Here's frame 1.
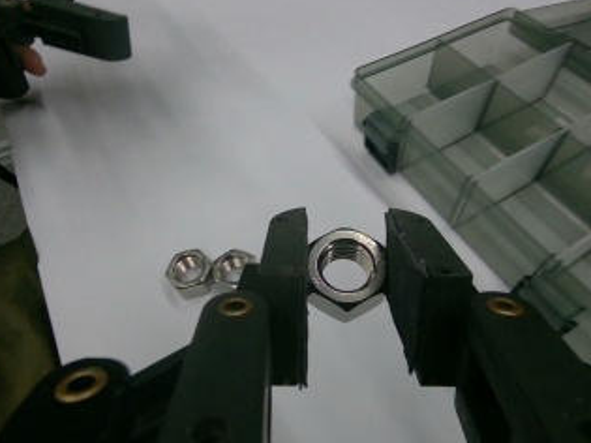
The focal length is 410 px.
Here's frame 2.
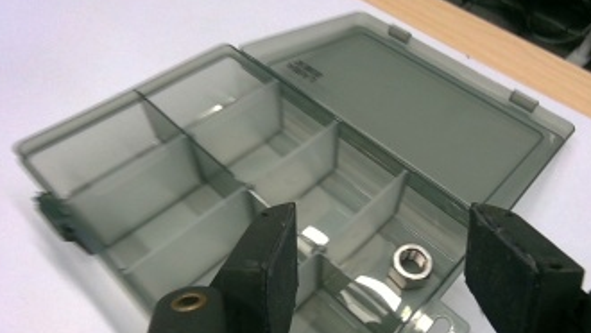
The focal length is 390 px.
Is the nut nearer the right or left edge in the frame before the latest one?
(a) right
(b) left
b
